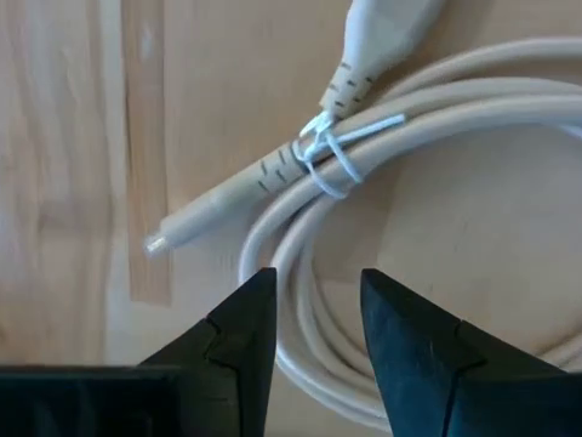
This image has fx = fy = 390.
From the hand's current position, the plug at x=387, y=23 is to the right.
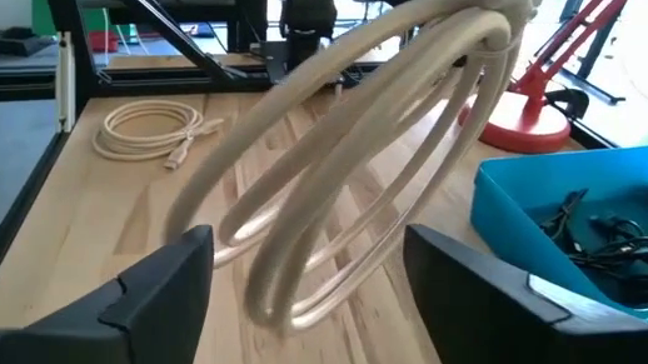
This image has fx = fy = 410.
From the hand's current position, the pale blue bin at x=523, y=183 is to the right.
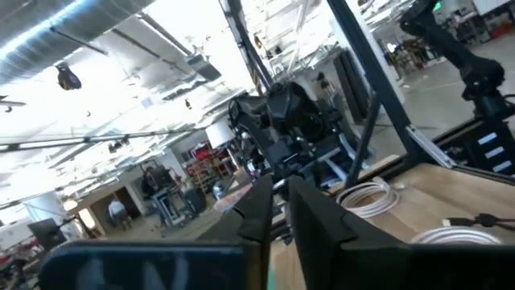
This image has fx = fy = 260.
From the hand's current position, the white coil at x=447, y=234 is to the right.
